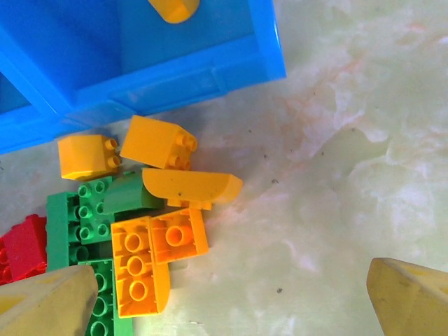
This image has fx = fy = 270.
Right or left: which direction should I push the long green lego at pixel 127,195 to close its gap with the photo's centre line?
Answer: right
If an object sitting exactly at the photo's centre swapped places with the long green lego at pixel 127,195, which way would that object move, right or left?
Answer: left
